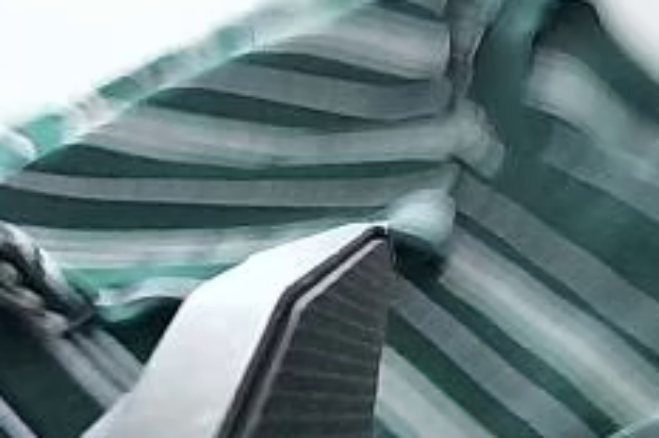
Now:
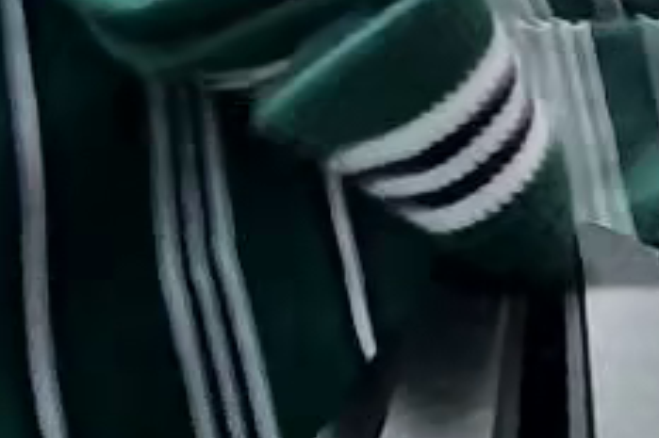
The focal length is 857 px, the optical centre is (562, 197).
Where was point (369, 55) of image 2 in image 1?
moved
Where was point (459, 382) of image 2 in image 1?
on the gripper
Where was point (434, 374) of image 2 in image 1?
on the gripper
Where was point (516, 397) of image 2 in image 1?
on the gripper
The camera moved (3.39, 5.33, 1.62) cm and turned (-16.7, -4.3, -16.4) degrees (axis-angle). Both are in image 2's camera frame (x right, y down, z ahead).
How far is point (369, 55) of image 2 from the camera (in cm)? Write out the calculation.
In image 1: it moved, so can't triangulate
Estimated depth ≈ 6.6 cm
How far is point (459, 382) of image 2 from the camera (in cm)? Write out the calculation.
In image 1: it moves with the camera, so can't triangulate
Estimated depth ≈ 6.4 cm
